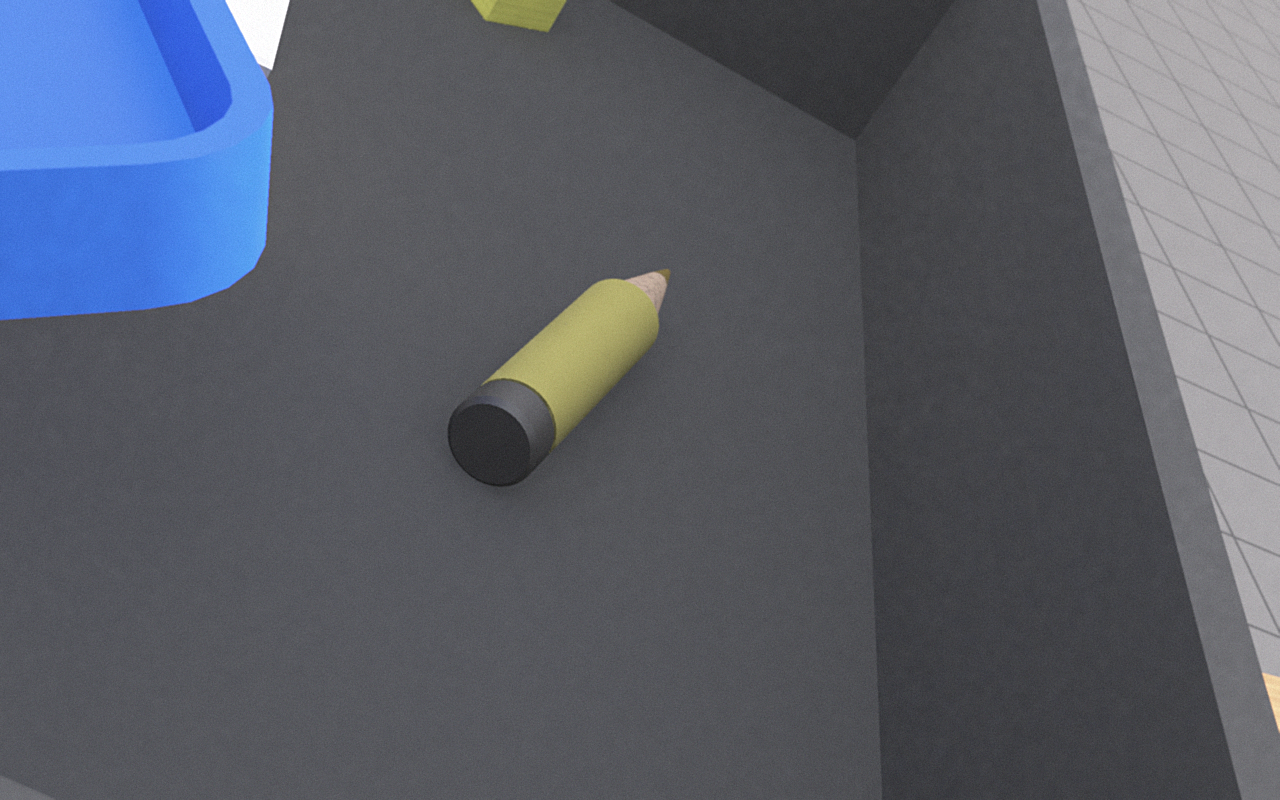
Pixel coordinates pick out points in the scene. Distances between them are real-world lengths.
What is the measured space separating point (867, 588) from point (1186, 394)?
0.630 ft

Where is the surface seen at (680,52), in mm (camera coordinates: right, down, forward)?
(10, -89, 508)

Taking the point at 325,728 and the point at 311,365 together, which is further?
the point at 311,365

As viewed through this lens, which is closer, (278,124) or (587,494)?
(587,494)

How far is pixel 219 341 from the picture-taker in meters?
0.317

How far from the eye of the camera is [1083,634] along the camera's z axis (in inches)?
11.13

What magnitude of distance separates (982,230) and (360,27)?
5.49 inches

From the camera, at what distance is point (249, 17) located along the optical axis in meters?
0.324

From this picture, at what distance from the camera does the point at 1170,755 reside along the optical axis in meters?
0.247

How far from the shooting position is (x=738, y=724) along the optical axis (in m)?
0.313

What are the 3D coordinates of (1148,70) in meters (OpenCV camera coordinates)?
(0.191, -0.124, 0.741)

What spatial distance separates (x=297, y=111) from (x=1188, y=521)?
0.193 meters

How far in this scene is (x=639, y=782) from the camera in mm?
290

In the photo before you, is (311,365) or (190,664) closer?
(190,664)

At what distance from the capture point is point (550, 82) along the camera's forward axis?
1.489 feet

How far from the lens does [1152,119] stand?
2.281 feet

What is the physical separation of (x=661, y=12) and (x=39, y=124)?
0.283m

